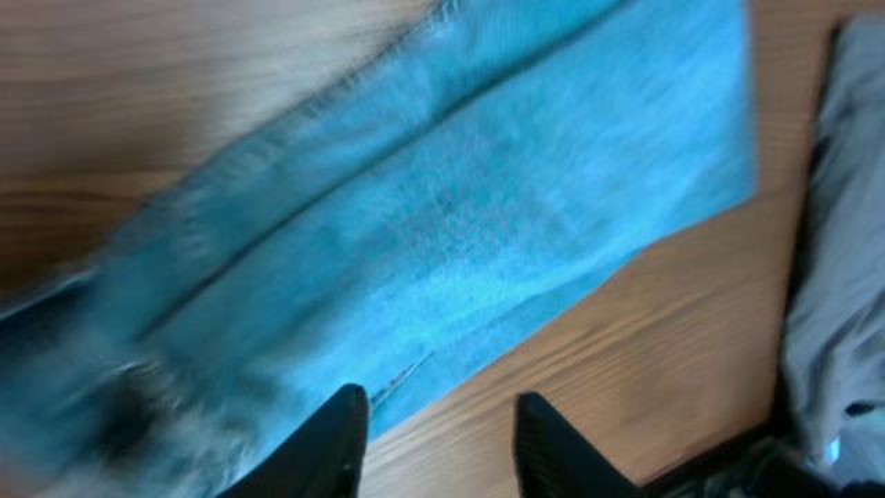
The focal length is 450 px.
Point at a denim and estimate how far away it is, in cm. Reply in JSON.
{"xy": [394, 230], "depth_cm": 24.6}
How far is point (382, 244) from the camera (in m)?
0.245
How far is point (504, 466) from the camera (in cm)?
37.2
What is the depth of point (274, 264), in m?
0.230
